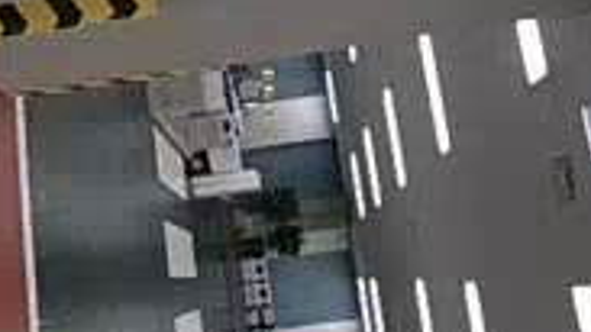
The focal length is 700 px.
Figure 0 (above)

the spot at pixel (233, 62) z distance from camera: 10 feet
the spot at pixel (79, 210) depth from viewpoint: 13 feet
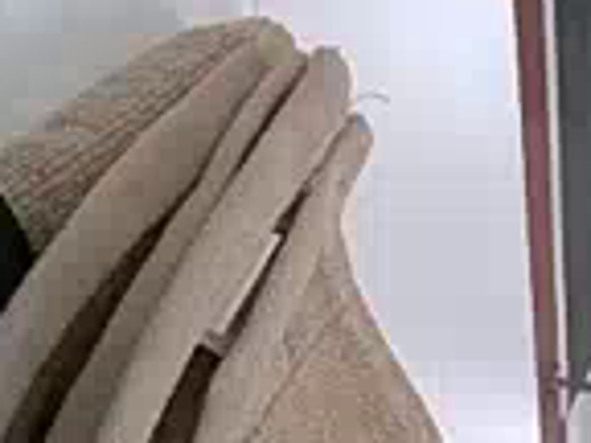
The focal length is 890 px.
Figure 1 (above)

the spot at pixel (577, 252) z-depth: 12 feet
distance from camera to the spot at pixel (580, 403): 13 feet
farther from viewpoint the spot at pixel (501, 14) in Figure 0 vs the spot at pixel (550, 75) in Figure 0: the spot at pixel (550, 75) in Figure 0
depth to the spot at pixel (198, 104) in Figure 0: 25 feet
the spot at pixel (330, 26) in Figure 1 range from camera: 1 foot
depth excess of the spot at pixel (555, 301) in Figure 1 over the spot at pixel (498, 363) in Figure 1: 10 feet
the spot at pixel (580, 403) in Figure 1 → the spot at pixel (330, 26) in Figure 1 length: 13 feet
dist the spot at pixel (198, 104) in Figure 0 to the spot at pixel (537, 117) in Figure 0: 13 feet
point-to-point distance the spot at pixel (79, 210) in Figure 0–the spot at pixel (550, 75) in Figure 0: 9 feet
